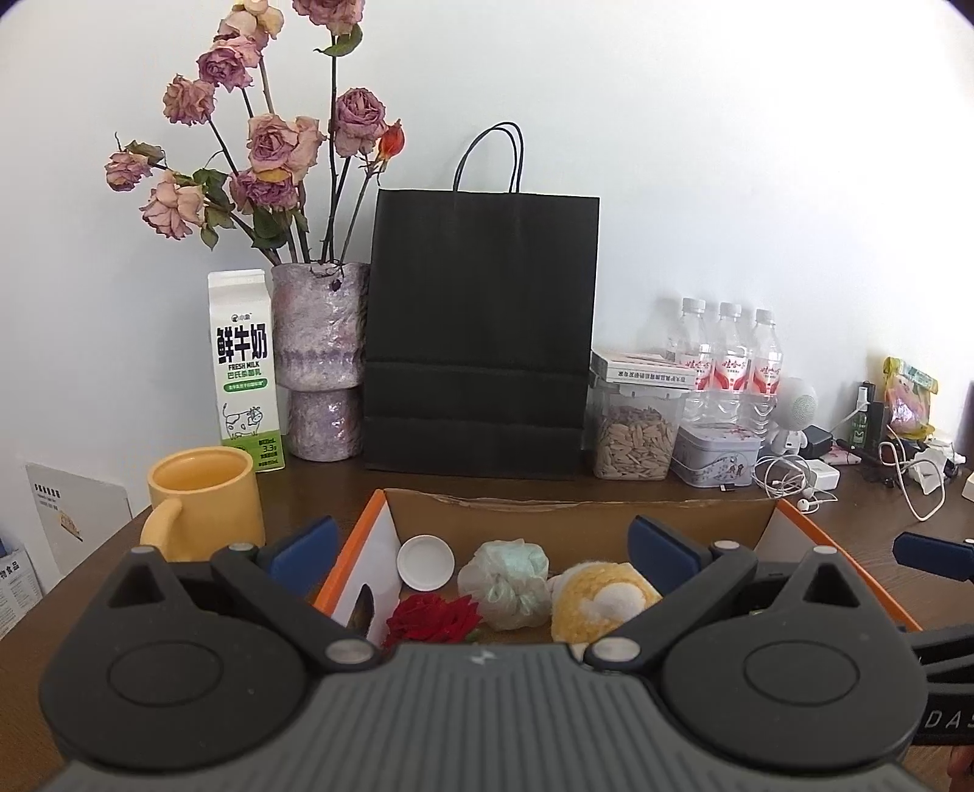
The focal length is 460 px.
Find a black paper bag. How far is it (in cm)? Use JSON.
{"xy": [481, 290], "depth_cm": 48.7}
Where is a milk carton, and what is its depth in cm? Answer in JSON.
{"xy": [241, 339], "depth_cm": 44.1}
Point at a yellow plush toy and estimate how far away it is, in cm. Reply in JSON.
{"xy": [593, 597], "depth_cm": 19.9}
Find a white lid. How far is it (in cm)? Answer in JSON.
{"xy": [424, 562], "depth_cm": 30.9}
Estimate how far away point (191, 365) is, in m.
0.614
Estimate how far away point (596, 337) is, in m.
0.607
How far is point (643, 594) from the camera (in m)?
0.198
